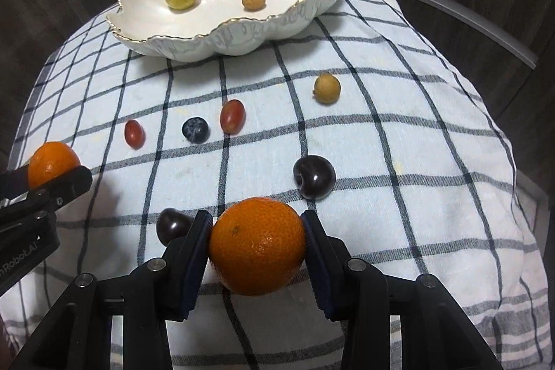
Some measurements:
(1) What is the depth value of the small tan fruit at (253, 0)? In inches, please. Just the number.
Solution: 10.3
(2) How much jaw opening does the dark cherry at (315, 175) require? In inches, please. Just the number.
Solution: 1.0
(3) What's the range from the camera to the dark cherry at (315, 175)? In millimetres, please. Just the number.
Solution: 151
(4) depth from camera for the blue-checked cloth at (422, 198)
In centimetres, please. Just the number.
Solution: 14.7
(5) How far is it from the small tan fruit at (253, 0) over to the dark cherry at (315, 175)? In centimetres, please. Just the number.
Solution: 22.1
